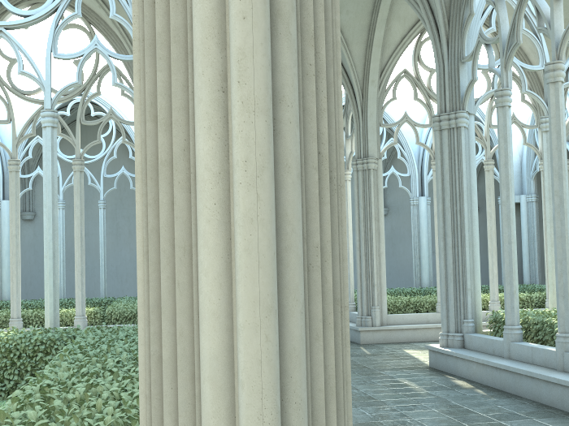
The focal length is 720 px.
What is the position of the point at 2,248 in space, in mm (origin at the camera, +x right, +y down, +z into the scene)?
(-8825, 1118, 22357)

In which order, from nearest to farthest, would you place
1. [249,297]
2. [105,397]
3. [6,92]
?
[249,297] → [105,397] → [6,92]

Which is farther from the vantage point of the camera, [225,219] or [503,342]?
[503,342]

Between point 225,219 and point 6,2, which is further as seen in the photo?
point 6,2

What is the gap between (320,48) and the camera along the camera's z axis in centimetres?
241

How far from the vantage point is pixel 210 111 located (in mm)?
2196

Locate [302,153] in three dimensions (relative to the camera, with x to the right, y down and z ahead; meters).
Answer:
(0.06, -0.19, 2.31)

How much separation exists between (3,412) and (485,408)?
601cm

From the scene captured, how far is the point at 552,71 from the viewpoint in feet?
28.9

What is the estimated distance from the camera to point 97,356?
245 inches

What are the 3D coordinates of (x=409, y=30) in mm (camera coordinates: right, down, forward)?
(2696, -3950, 15792)

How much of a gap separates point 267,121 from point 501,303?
15880 millimetres

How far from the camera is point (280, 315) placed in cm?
218

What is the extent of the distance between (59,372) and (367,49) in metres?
12.3

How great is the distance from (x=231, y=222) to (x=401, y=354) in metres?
11.9

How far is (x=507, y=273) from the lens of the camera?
9.87m

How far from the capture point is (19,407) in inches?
157

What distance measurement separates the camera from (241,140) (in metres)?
2.12

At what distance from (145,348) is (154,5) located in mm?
1111

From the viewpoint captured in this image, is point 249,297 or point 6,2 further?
point 6,2

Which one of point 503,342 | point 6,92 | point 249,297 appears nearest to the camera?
point 249,297

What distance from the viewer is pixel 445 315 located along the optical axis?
37.4ft

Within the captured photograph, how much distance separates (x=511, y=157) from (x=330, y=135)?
8166 millimetres
